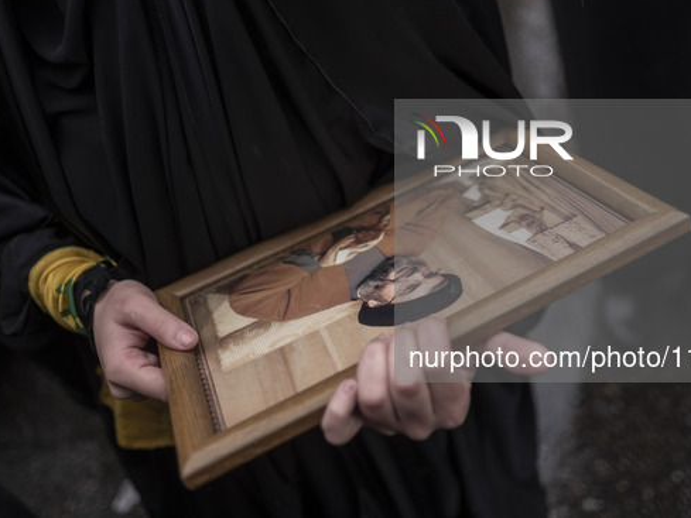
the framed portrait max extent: 14 inches
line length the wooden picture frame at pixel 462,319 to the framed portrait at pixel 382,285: 3 inches
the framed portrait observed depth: 21 inches
